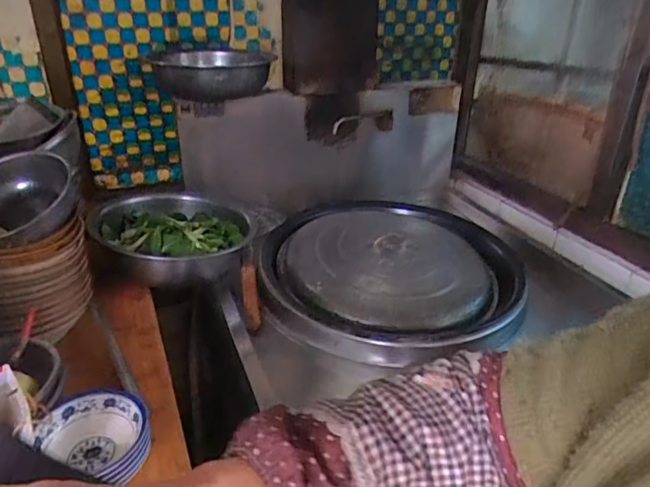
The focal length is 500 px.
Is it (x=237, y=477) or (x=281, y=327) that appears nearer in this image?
(x=237, y=477)

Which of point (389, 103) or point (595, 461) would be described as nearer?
point (595, 461)

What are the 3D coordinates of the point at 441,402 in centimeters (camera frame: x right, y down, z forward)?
(7.9, 10.7, 33.7)

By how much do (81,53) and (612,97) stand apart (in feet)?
4.94

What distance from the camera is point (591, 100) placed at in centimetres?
150.5

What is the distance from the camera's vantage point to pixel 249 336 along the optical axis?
1101 mm

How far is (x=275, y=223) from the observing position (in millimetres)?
1397

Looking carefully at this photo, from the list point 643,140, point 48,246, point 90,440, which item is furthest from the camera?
point 643,140

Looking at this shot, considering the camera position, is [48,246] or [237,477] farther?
[48,246]

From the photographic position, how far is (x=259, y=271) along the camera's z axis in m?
1.21

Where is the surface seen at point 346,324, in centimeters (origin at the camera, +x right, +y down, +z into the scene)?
(4.5, 17.2, 106.5)

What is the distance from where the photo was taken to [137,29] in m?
1.41

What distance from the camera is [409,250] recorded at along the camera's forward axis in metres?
1.29

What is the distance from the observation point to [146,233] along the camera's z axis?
3.657ft

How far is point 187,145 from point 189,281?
47.8cm

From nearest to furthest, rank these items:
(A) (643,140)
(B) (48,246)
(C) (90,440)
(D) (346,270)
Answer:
1. (C) (90,440)
2. (B) (48,246)
3. (D) (346,270)
4. (A) (643,140)

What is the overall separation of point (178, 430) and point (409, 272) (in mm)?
688

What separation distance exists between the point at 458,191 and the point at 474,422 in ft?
5.26

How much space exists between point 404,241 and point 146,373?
2.347ft

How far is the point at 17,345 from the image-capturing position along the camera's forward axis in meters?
0.81

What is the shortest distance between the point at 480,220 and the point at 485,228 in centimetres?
4.2

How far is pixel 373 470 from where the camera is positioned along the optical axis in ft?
0.93

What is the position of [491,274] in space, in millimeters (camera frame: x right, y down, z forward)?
(434, 82, 1295)
